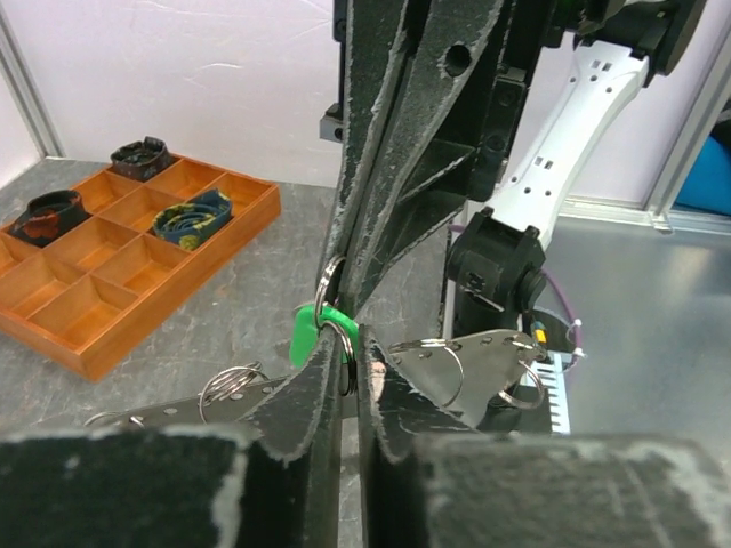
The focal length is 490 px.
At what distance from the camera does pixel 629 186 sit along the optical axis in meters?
0.734

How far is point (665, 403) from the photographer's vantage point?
496mm

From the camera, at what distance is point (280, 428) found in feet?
0.250

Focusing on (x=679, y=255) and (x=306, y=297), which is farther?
(x=679, y=255)

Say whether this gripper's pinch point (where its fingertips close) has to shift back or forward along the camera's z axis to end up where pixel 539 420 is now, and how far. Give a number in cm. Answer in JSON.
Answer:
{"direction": "forward", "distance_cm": 32.5}

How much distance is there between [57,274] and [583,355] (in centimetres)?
62.4

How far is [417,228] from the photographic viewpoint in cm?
18.1

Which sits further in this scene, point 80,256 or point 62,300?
point 80,256

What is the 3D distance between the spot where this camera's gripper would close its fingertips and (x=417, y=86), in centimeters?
7.7

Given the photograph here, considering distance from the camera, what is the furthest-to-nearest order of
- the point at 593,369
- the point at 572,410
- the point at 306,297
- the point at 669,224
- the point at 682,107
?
1. the point at 669,224
2. the point at 682,107
3. the point at 306,297
4. the point at 593,369
5. the point at 572,410

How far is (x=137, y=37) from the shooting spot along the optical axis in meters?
0.718

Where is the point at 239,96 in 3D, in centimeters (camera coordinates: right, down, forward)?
(-19.4, -27.2, 75.3)

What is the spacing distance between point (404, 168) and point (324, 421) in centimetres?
8.7

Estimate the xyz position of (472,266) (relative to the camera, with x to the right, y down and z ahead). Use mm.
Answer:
(98, -7, 459)

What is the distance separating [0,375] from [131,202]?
27.8 centimetres

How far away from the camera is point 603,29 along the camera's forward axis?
1.469ft

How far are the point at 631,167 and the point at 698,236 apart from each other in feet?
0.444

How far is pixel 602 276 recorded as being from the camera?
63.7 centimetres

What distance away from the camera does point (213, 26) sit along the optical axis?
0.692m

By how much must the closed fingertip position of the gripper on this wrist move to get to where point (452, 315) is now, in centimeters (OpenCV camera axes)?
(10.5, 2.9, 42.2)

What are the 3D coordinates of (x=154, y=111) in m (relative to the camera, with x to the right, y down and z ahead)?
(-0.343, -0.265, 0.793)

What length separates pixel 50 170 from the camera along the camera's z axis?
811 millimetres

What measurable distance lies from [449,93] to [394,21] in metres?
0.027

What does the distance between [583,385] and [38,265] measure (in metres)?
0.636

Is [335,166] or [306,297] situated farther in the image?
[335,166]

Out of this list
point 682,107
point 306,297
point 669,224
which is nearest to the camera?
point 306,297

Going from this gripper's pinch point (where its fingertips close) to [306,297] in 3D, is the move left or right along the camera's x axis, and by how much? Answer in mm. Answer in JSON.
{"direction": "left", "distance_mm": 67}
